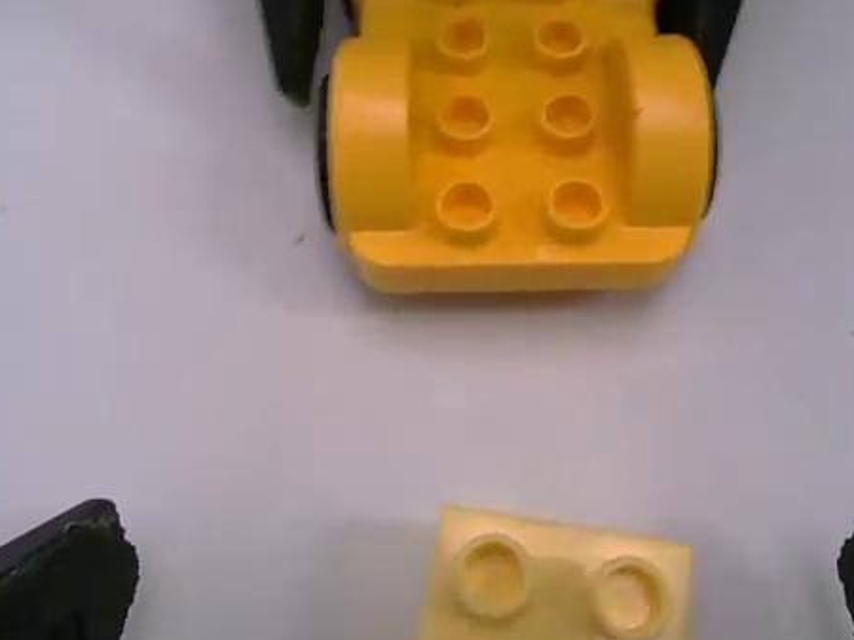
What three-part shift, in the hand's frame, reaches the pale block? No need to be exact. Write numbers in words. one centimetre right / zero centimetres down / one centimetre back
